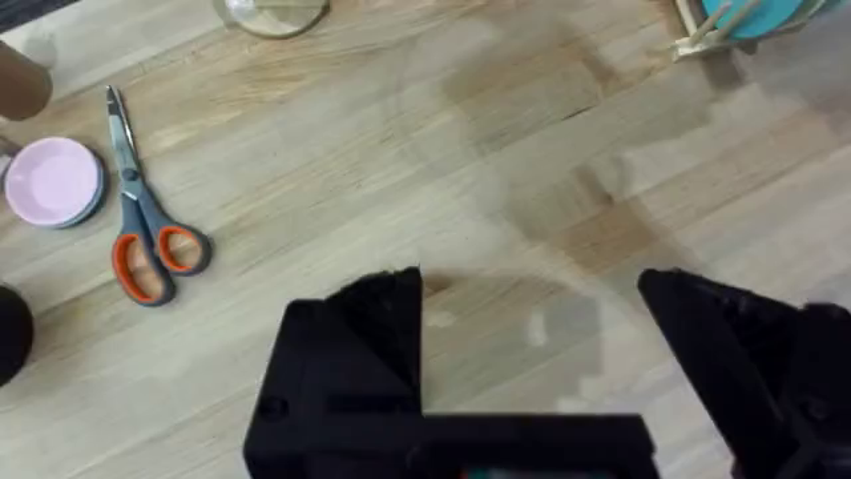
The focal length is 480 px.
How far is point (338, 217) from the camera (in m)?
0.432
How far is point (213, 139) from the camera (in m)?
0.446
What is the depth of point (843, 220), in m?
0.427
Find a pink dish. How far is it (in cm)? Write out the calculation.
Pixel: (55, 182)
Opposite edges: (56, 137), (56, 228)
Apparent size = 228 - 137 = 91 px
Physical size ≈ 8.2 cm
Distance = focal length · physical size / apparent size = 480 · 8.2 / 91 = 43.3 cm
